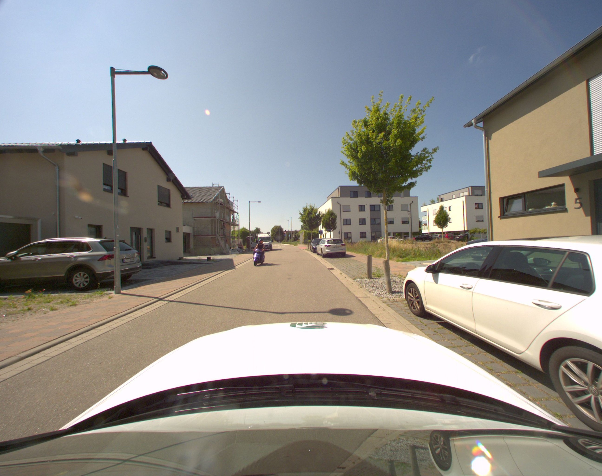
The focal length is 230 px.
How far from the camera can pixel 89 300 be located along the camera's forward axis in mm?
5666

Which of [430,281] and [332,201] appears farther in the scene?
[332,201]

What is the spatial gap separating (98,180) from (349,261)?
13.8m

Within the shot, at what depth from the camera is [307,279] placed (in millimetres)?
8487

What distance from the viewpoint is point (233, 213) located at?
36.1 m

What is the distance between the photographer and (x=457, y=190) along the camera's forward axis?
181ft

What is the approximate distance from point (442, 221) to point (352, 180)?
38835mm

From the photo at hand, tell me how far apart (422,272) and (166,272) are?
435 inches

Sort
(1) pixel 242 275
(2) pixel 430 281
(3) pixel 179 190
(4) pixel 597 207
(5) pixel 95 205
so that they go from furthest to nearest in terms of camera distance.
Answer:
1. (3) pixel 179 190
2. (5) pixel 95 205
3. (1) pixel 242 275
4. (4) pixel 597 207
5. (2) pixel 430 281

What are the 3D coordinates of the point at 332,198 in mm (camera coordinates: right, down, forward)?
(5618, -7920, 47272)

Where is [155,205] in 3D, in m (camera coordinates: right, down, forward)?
(-10.23, -2.10, 15.38)

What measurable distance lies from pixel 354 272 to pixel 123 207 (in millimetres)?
12948

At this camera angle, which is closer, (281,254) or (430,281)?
(430,281)

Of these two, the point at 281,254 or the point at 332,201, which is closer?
the point at 281,254

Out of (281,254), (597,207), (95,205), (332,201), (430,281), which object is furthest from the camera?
(332,201)

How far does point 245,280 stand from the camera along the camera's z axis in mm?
8602

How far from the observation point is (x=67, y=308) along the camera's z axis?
509cm

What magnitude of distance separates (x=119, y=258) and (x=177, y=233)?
1128cm

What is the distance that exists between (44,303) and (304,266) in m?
9.35

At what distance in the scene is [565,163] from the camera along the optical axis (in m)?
6.77

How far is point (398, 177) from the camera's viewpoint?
262 inches

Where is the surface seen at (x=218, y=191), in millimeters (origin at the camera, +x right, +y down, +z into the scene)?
(-10962, -5585, 28427)

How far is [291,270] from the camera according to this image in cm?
1121
